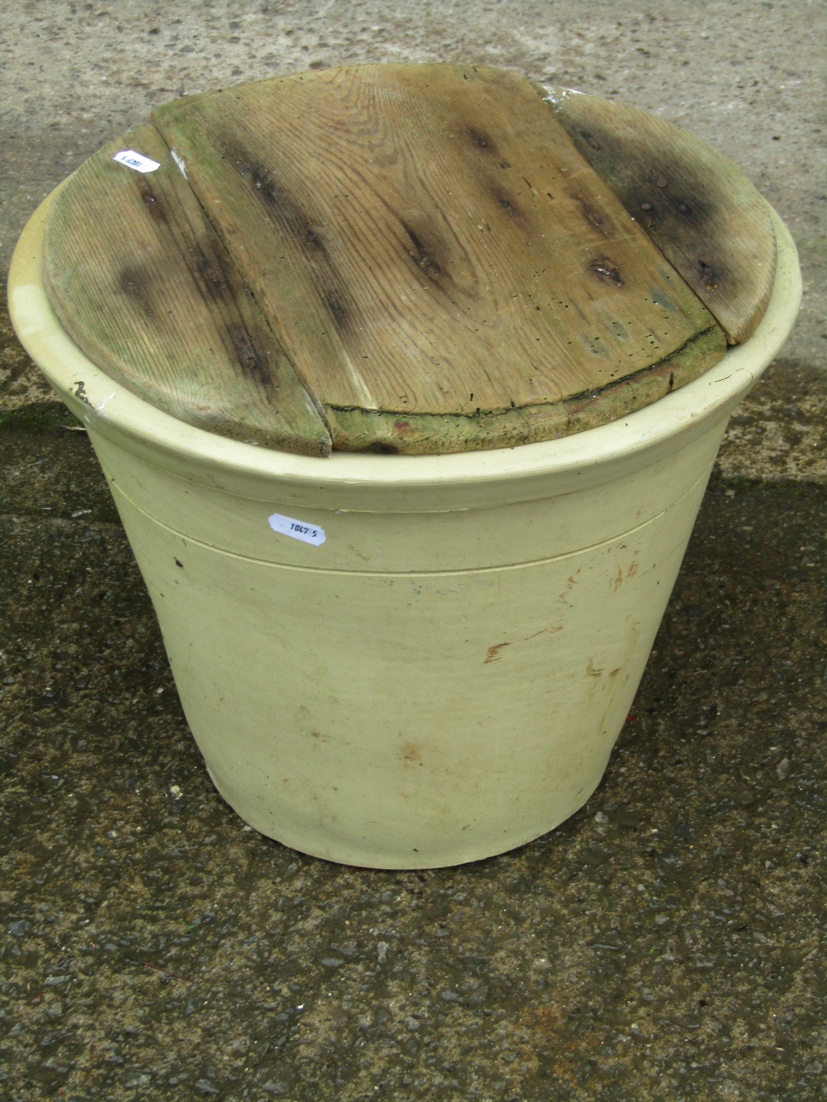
Question: Length of the wooden lid?
Answer: My estimate is 45.8cm.

Question: From where this photo was taken, how far away is the pot rim?
Answer: The depth is 93.0cm.

